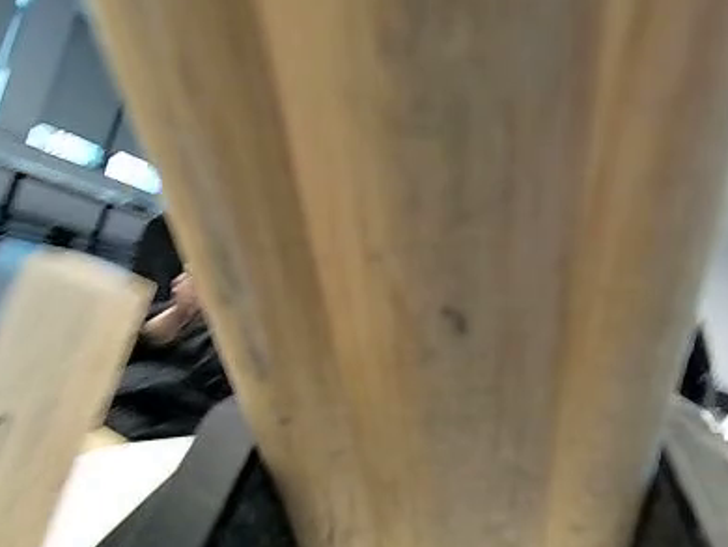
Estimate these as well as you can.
### Please report the distance between the lens and the leg seen at (434,208).
A) 9 centimeters
B) 2 centimeters
C) 4 centimeters
C)

### Camera distance of point (230,456)?
A) 2 centimeters
B) 1 centimeter
C) 4 centimeters
D) 7 centimeters
D)

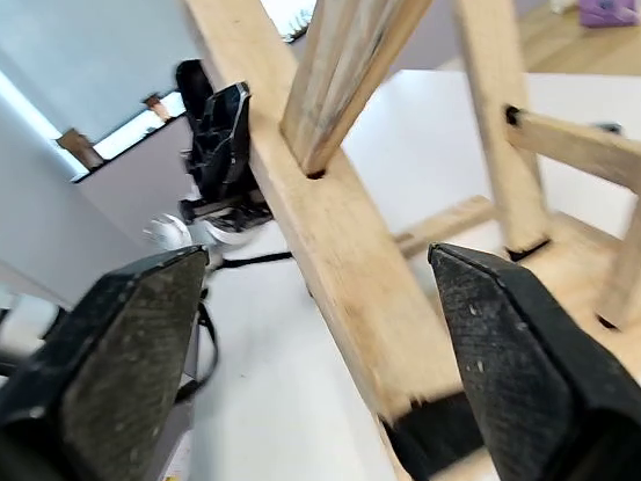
### Please report the distance between the lens and the leg seen at (329,243).
A) 15 centimeters
B) 3 centimeters
C) 7 centimeters
D) 1 centimeter
A)

### Camera distance of point (117,412)?
A) 3 centimeters
B) 6 centimeters
C) 4 centimeters
D) 9 centimeters
B)

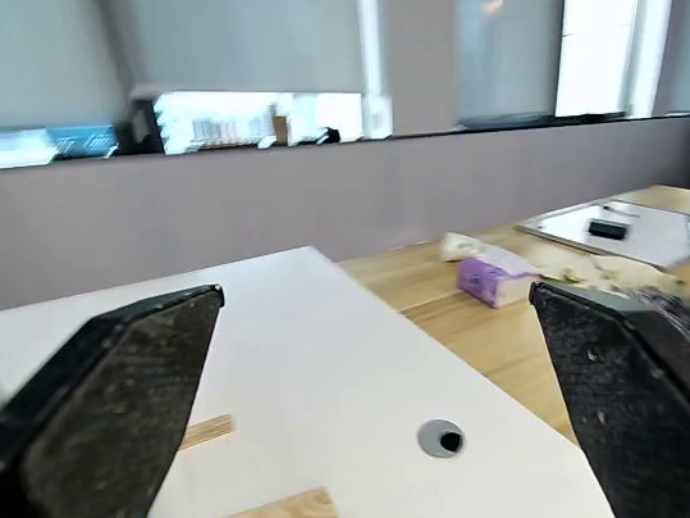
### Please report the distance between the lens and point (580,335).
A) 30 centimeters
B) 12 centimeters
C) 19 centimeters
D) 8 centimeters
D)

### Camera distance of point (603,336)?
A) 4 centimeters
B) 7 centimeters
B)

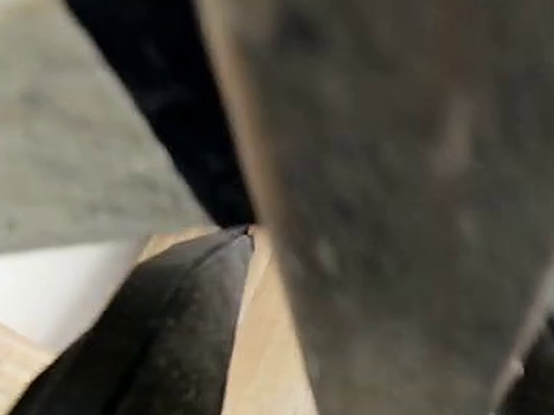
### Please report the distance between the lens and point (180,365).
A) 7 centimeters
B) 3 centimeters
C) 15 centimeters
A)

### Camera distance of point (65,220)?
A) 1 centimeter
B) 3 centimeters
C) 2 centimeters
D) 6 centimeters
D)

